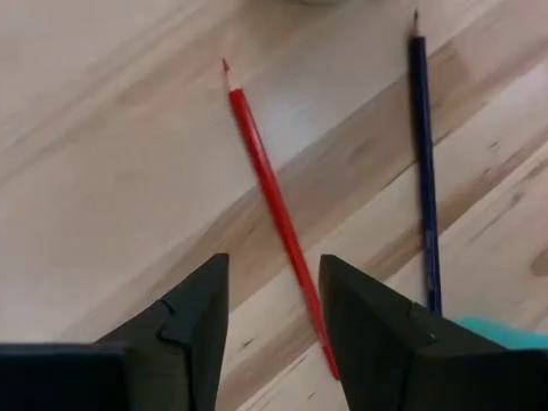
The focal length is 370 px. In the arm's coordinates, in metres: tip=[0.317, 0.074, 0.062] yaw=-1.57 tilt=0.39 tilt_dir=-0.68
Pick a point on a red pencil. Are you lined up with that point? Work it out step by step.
Red pencil: pixel (277, 211)
Where the gripper would land: (229, 240)
Gap right in the image ~ 0.024 m
Gap up in the image ~ 0.014 m
Image right, in the arm's axes = (cos(yaw), sin(yaw)) = (cos(-1.57), sin(-1.57)) = (0.001, -1.000)
Image up, in the arm's axes = (-sin(yaw), cos(yaw)) = (1.000, 0.001)
Move = gap right * image right + gap up * image up = 0.024 * (0.001, -1.000) + 0.014 * (1.000, 0.001) = (0.014, -0.024) m
Goal = tip + move = (0.317, 0.074) + (0.014, -0.024) = (0.331, 0.050) m
Length of the move = sqrt(0.014**2 + (-0.024)**2) = 0.028 m
Lined up (within 0.02 m)? 0.028 >= 0.02, so no
